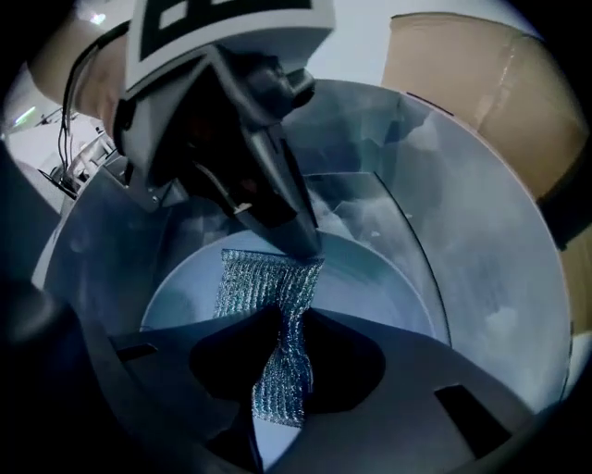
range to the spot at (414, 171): 13 centimeters
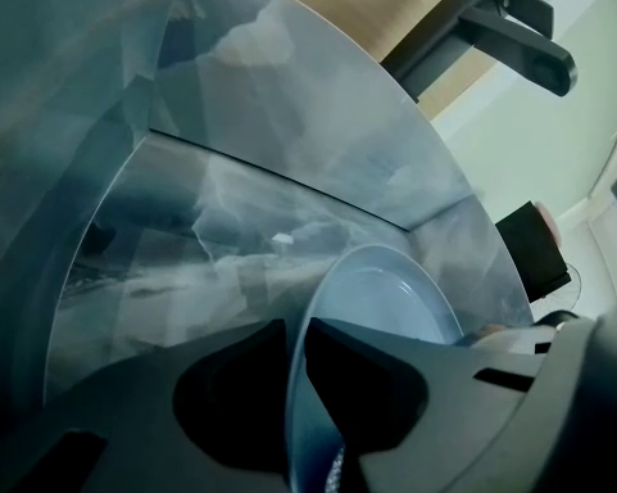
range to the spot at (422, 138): 16 centimeters
